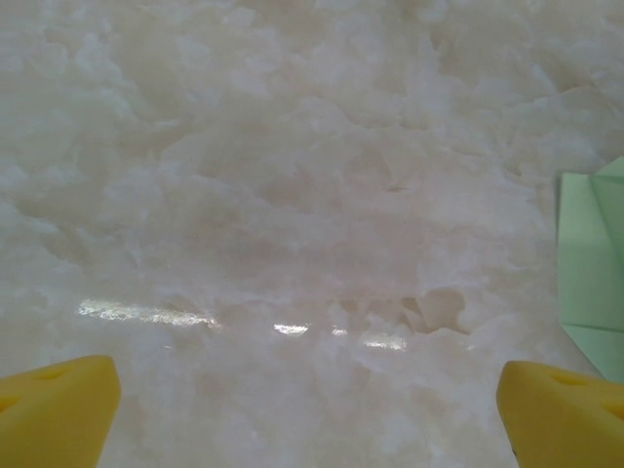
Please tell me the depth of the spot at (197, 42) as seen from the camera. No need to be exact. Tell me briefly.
Approximately 23 cm.
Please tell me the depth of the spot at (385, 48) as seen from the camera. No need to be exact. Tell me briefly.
Approximately 25 cm.
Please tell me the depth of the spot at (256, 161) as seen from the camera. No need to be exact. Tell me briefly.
Approximately 22 cm.
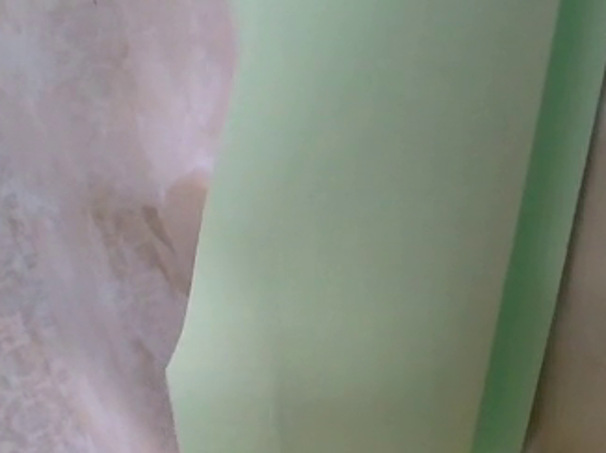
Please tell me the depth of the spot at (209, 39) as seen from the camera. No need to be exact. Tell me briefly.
Approximately 13 cm.
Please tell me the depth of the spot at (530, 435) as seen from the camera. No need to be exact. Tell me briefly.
Approximately 9 cm.
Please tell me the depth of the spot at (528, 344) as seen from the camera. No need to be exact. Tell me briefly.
Approximately 8 cm.
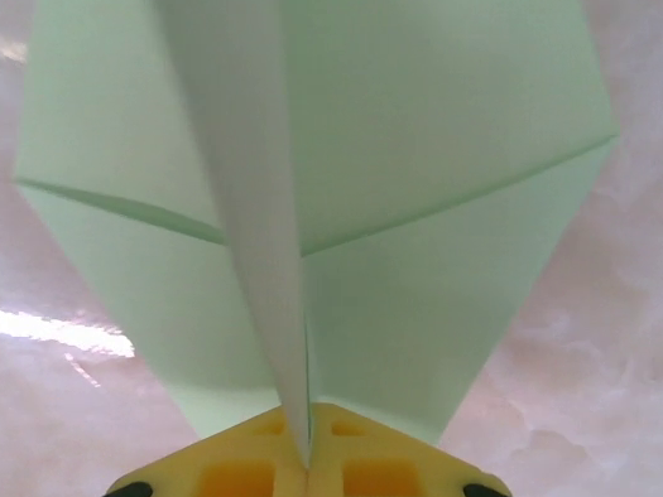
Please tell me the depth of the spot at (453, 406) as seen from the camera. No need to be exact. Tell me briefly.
Approximately 12 cm.
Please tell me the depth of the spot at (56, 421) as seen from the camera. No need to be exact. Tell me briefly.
Approximately 10 cm.
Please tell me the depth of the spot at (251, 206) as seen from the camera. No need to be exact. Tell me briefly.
Approximately 9 cm.
